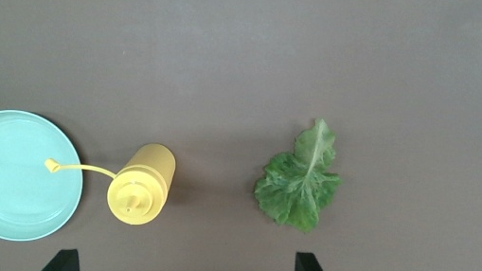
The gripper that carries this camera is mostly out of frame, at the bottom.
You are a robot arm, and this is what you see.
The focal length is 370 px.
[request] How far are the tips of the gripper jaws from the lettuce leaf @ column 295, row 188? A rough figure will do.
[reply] approx. 16 inches
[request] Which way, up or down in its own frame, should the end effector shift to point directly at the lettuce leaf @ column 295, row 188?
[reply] down
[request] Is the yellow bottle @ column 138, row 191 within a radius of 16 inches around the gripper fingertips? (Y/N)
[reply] Y
